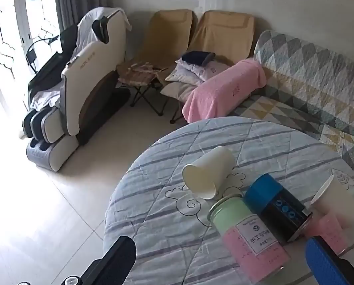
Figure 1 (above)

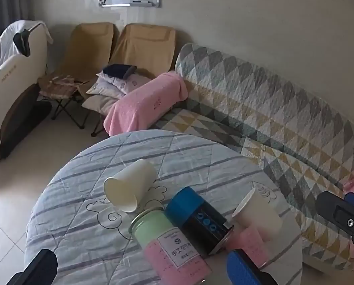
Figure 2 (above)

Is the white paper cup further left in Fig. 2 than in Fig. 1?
yes
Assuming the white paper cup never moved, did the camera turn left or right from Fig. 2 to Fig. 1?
left
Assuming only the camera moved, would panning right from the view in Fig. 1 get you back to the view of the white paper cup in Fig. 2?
yes
